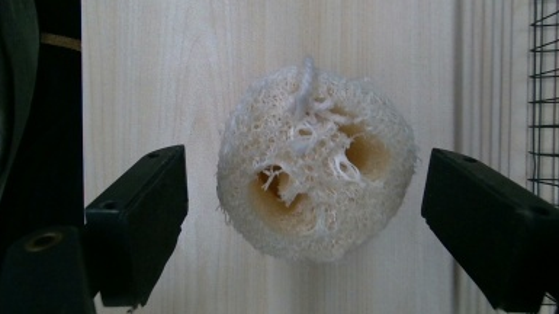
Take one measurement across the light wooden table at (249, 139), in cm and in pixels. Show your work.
Actual span ≈ 24.4 cm
Edges: (84, 139), (526, 139)
Span in pixels = 526 − 84 = 442 px
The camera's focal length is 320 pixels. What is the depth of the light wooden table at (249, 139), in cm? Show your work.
Depth = focal length × actual span ÷ span in pixels = 320 × 24.4 ÷ 442 = 17.7 cm
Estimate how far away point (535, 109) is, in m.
0.164
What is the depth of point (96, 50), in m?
0.182
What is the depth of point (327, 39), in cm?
17.2
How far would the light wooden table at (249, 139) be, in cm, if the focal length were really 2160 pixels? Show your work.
Depth = focal length × actual span ÷ span in pixels = 2160 × 24.4 ÷ 442 = 119.2 cm
